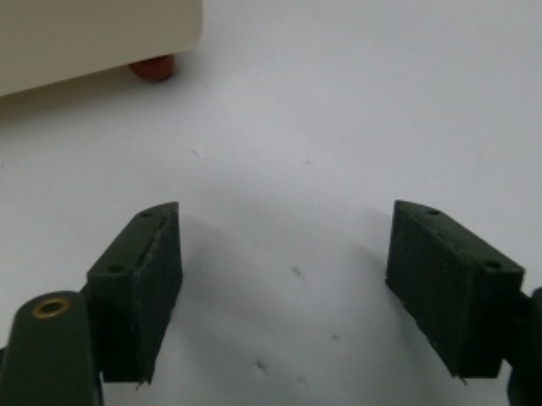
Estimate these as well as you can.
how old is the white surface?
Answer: Can't tell from a photo.
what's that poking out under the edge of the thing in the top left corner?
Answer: Something small, rounded and reddish-brown.
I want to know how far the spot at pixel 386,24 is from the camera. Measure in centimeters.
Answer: The spot at pixel 386,24 sits about 16.6 cm away.
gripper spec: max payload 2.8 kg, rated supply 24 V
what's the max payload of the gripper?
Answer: The gripper's max payload is 2.8 kg.
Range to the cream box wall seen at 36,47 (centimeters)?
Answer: Its depth is about 10.8 cm.
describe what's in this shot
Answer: Two dark gripper fingers are open over a scuffed white surface, with part of a cream object and a small reddish round thing at the upper left.
